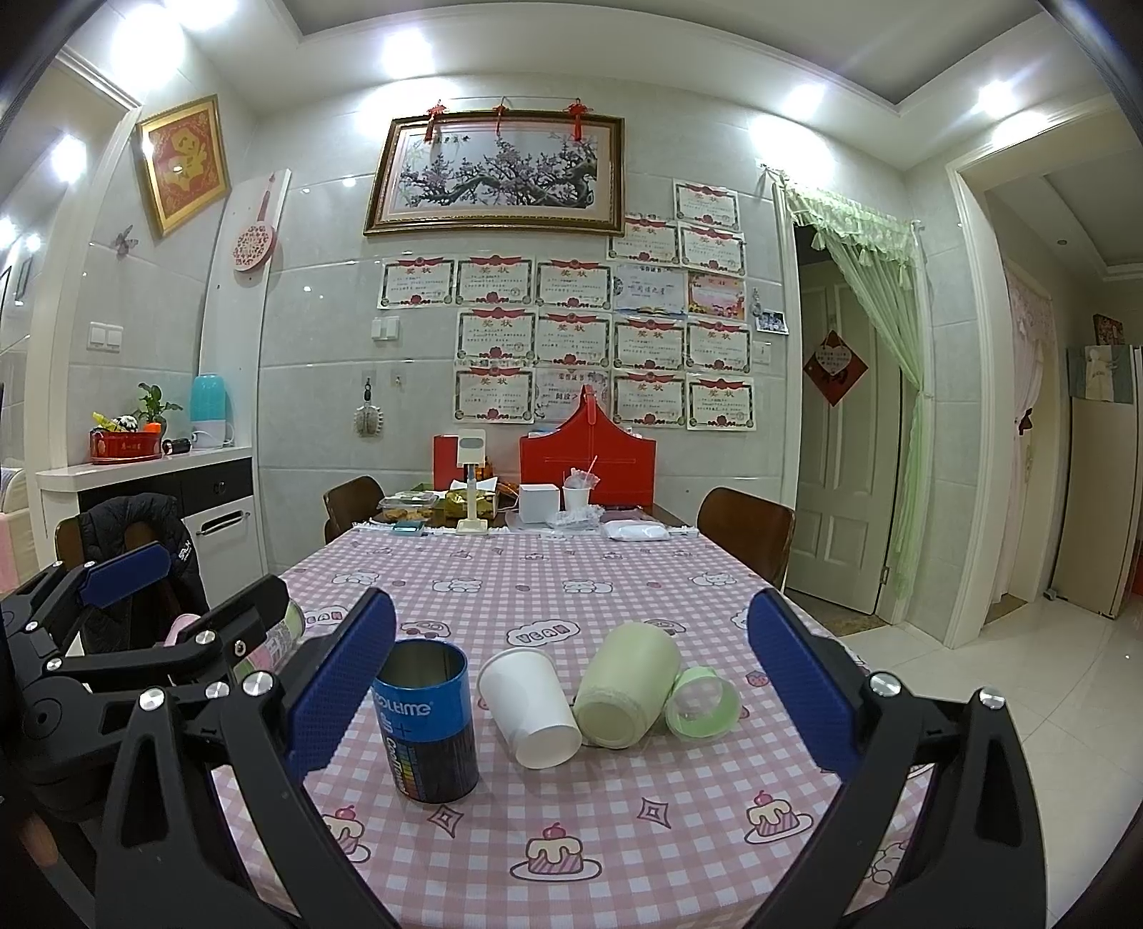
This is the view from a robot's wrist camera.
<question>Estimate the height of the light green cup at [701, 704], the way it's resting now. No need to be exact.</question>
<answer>57 mm</answer>
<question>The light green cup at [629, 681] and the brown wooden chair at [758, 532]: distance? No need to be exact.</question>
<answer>778 mm</answer>
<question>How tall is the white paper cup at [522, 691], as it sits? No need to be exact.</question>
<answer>68 mm</answer>
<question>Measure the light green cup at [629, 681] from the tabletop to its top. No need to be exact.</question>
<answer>76 mm</answer>
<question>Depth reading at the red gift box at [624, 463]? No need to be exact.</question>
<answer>1329 mm</answer>
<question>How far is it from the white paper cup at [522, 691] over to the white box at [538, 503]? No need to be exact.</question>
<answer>810 mm</answer>
